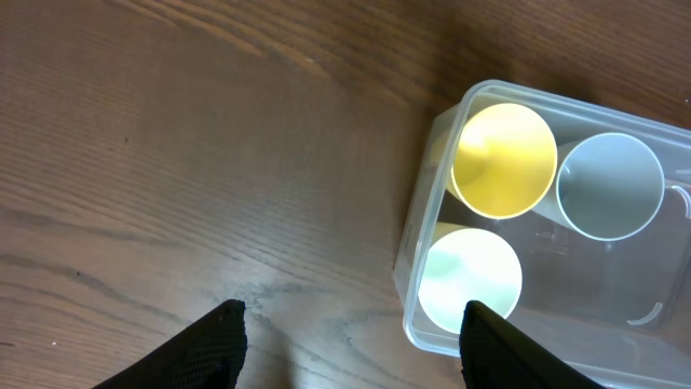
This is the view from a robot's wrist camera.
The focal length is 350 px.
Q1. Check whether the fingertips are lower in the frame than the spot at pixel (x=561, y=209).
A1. Yes

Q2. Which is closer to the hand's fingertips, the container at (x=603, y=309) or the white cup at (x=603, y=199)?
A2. The white cup

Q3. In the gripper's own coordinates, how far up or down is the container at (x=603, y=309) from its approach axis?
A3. Down: 18.8 cm

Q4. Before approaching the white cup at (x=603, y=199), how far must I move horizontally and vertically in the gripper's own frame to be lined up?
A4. Right: 21.1 cm and down: 5.8 cm

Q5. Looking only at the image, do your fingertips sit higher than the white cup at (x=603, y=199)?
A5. No

